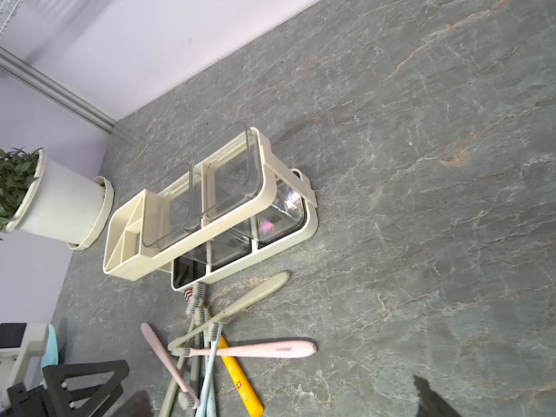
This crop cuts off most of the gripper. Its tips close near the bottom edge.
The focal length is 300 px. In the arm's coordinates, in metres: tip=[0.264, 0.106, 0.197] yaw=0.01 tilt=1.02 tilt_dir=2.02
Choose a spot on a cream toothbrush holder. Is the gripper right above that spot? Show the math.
Cream toothbrush holder: at (206, 213)
Going straight down, the gripper lands at: (418, 396)
Error right in the image ≈ -0.144 m
Error up in the image ≈ 0.142 m
Image right, in the arm's axes = (cos(yaw), sin(yaw)) = (cos(0.01), sin(0.01)) = (1.000, 0.010)
Image up, in the arm's axes = (-sin(yaw), cos(yaw)) = (-0.010, 1.000)
Move = error right × image right + error up × image up = -0.144 × (1.000, 0.010) + 0.142 × (-0.010, 1.000) = (-0.145, 0.141) m
Goal = tip + move = (0.264, 0.106) + (-0.145, 0.141) = (0.119, 0.247) m
Length of the move = √((-0.145)² + 0.141²) = 0.202 m
Lined up (within 0.02 m)? 0.202 ≥ 0.02, so no
